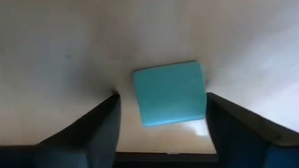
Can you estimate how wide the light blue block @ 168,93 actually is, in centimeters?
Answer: 3.0 cm
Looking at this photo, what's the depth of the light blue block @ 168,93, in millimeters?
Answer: 90 mm
